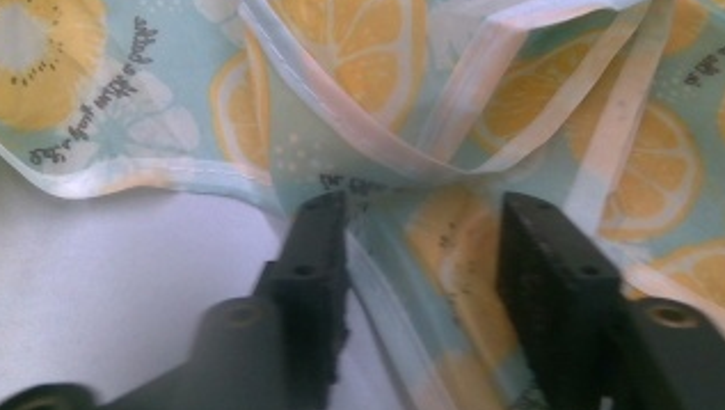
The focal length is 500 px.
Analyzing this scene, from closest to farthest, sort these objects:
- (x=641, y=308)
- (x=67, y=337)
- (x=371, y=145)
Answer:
(x=641, y=308) → (x=371, y=145) → (x=67, y=337)

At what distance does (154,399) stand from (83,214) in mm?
61

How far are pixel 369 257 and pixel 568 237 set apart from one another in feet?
0.12

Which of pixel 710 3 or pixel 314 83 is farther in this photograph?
pixel 710 3

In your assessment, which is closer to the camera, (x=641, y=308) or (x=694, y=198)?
(x=641, y=308)

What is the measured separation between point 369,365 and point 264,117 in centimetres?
5.1

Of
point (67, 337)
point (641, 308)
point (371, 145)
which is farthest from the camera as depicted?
point (67, 337)

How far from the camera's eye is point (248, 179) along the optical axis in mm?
99

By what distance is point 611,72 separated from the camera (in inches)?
4.35

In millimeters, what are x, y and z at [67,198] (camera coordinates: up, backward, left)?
(2, -113, 66)

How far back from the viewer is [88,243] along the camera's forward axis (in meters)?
0.10

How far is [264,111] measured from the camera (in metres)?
0.10

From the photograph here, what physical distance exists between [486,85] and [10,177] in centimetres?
11.2

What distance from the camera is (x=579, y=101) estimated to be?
104 mm

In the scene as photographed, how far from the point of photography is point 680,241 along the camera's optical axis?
0.299 feet

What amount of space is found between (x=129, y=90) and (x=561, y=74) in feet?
0.30

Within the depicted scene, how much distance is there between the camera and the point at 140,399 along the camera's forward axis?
0.203 ft

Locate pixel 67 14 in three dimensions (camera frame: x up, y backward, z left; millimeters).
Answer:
(50, -133, 78)

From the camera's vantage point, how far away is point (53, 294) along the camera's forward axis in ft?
0.39

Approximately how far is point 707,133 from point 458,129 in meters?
0.05

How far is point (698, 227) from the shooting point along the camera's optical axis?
9.2cm

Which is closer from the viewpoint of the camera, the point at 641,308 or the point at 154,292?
the point at 641,308

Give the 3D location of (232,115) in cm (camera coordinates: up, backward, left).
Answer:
(1.9, -10.4, 2.7)
